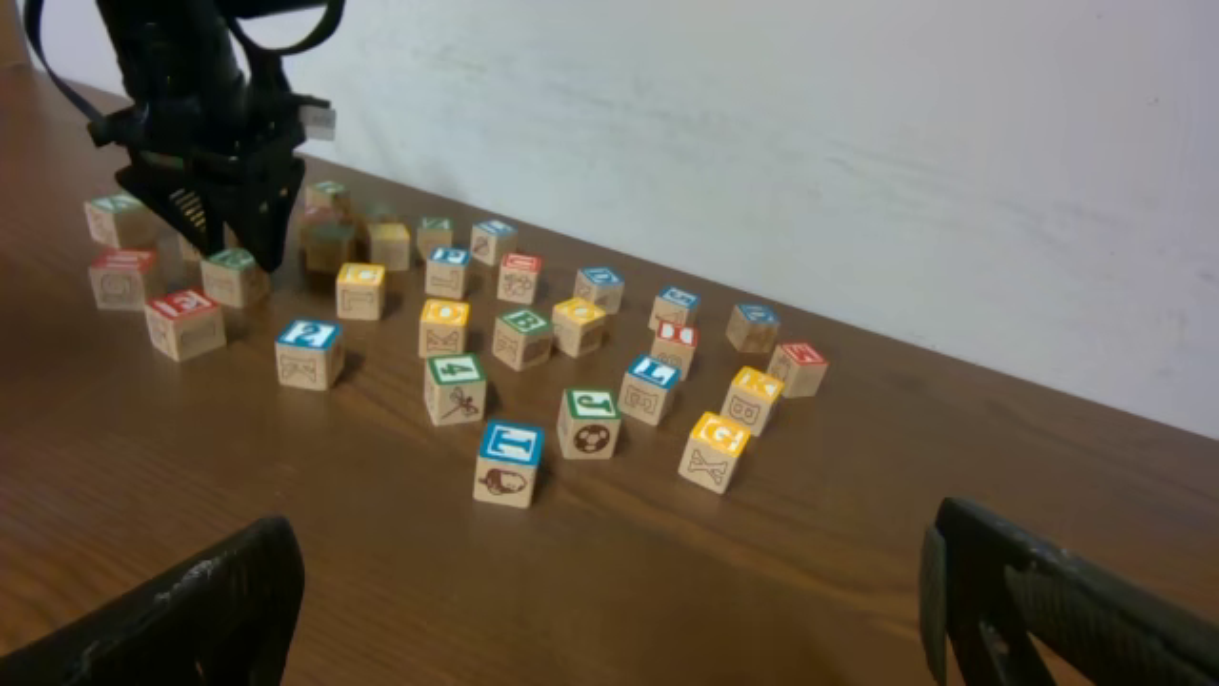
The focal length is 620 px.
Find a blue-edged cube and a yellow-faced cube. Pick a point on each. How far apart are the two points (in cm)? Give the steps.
Blue-edged cube: at (509, 450), depth ≈ 31.5 cm
Yellow-faced cube: at (717, 441), depth ≈ 35.8 cm
Gap across the image ≈ 11.3 cm
Depth gap = 35.8 - 31.5 = 4.3 cm
Straight-line distance = √(gap across the image² + depth gap²) = √(11.3² + 4.3²) = 12.1 cm
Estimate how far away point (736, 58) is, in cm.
54.0
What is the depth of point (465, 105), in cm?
64.0
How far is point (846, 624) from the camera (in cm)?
30.1
